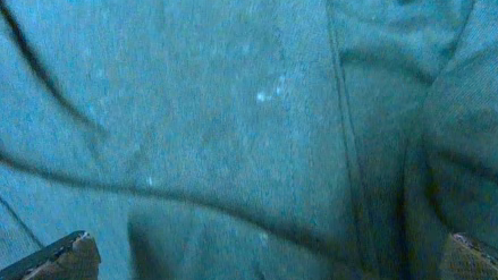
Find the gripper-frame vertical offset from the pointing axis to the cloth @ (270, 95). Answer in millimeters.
Shift 23 millimeters up.
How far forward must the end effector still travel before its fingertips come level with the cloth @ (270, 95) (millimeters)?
52 millimeters in the pointing direction.
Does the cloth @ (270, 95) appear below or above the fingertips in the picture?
In the picture, the cloth @ (270, 95) is above the fingertips.
